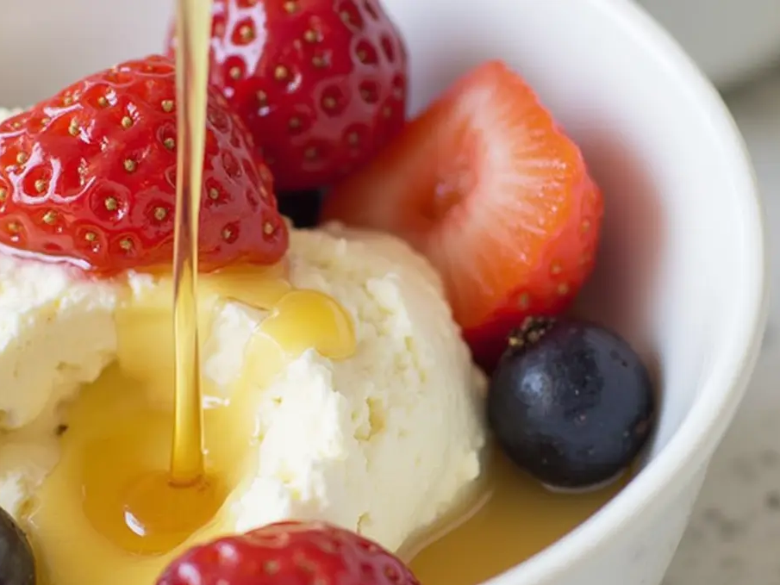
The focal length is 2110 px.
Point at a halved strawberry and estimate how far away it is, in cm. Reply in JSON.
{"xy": [485, 204], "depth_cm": 21.7}
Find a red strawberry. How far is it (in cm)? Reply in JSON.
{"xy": [119, 177], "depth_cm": 19.9}
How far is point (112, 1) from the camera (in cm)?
24.0
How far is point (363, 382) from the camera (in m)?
0.201
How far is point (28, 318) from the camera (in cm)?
20.1
